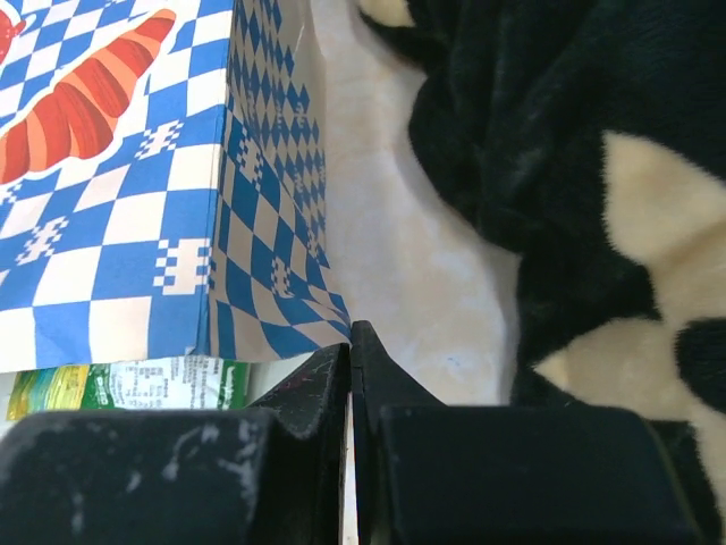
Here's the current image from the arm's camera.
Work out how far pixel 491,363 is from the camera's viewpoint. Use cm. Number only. 24.7
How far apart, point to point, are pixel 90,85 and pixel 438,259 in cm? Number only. 19.3
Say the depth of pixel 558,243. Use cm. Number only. 20.1
